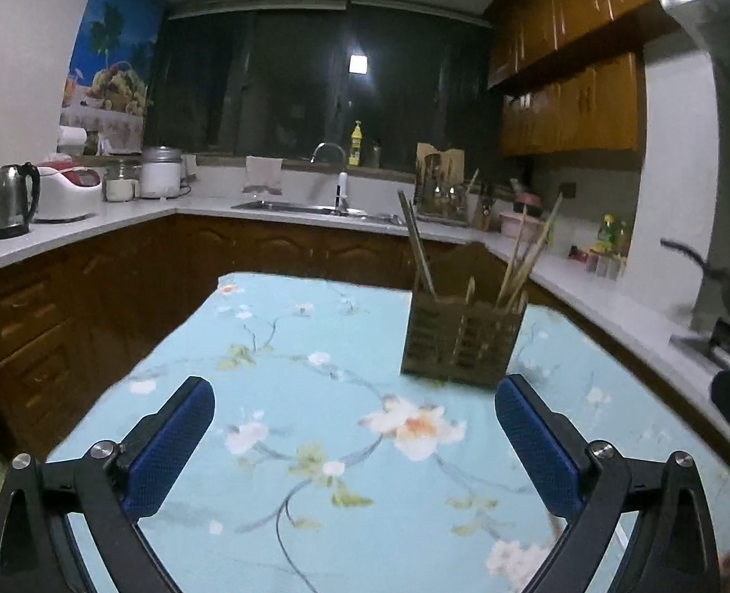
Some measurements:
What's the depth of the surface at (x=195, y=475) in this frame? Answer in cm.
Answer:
23.5 centimetres
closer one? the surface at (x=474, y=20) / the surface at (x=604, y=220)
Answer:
the surface at (x=604, y=220)
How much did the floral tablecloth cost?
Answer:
Can't tell from the photo.
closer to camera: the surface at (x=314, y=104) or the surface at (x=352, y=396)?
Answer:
the surface at (x=352, y=396)
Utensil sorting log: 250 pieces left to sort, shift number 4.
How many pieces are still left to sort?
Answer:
There are 250 pieces left to sort.
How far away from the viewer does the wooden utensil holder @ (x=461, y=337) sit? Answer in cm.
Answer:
42.2 centimetres
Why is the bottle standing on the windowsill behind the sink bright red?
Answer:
It's yellow, not red.
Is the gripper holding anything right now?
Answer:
No, it's empty.
